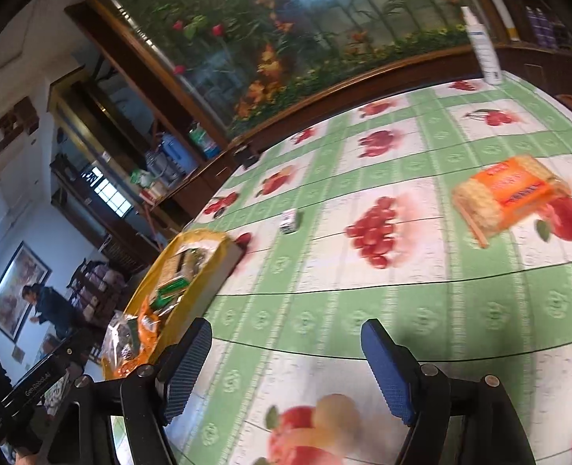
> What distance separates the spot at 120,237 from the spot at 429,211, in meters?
4.053 m.
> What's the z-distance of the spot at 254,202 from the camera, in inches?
17.5 in.
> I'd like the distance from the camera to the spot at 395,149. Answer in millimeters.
300 mm.
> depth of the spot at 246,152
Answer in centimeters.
64.3 cm.
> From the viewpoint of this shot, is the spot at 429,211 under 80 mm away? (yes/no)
No.
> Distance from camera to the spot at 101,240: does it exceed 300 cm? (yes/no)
Yes.
